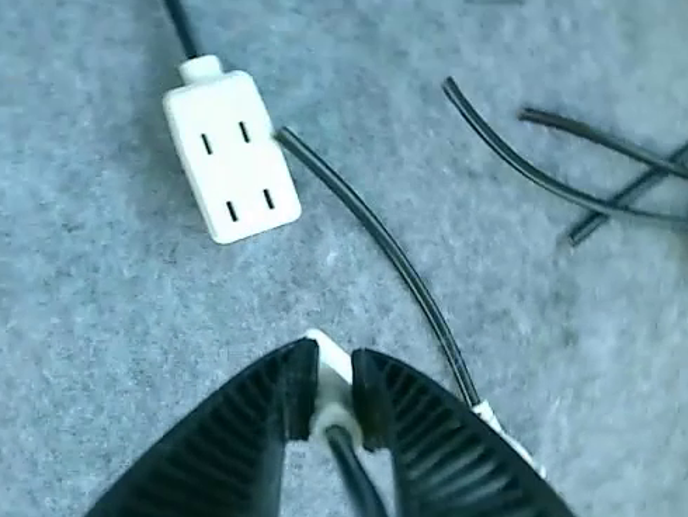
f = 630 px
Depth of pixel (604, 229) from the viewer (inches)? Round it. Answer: Its depth is about 10 inches.
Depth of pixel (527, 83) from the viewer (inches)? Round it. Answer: Its depth is about 9 inches.
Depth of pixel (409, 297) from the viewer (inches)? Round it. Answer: Its depth is about 9 inches.
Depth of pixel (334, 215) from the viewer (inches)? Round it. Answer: Its depth is about 9 inches.
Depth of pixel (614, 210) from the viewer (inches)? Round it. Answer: Its depth is about 9 inches.
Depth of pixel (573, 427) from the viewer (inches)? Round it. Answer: Its depth is about 10 inches.
